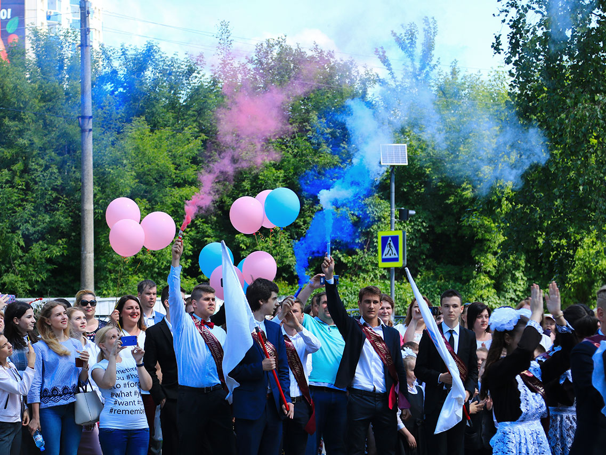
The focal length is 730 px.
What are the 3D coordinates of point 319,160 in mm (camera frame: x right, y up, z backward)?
(473, 1908, -20938)

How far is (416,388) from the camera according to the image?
770cm

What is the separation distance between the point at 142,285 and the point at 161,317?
0.51 meters

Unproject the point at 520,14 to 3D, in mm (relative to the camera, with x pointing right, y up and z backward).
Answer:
(4035, 3956, -13572)

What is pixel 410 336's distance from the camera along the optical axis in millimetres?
8321

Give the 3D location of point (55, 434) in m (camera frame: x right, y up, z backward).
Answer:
(-2.20, -1.84, -6.49)

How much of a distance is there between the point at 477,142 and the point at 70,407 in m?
14.6

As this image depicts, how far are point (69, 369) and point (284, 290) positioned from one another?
14.1m

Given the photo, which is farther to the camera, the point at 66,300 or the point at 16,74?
the point at 16,74

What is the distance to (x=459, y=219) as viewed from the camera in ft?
87.4

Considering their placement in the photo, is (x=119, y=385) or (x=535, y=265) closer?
(x=119, y=385)

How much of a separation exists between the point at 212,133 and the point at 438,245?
31.4 feet

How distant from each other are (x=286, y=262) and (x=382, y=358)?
1286cm

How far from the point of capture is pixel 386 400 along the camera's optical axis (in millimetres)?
6524

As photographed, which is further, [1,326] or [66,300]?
[66,300]

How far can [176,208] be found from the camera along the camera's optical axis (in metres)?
25.6

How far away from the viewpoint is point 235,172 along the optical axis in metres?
25.5

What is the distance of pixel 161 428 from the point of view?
7.00 meters

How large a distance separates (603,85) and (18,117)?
19599mm

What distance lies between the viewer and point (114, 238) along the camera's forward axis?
10858 mm

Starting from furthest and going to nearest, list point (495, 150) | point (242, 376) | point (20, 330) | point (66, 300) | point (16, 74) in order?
point (16, 74), point (495, 150), point (66, 300), point (20, 330), point (242, 376)

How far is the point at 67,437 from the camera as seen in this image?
21.6 feet

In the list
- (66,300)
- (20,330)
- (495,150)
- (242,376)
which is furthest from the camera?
(495,150)
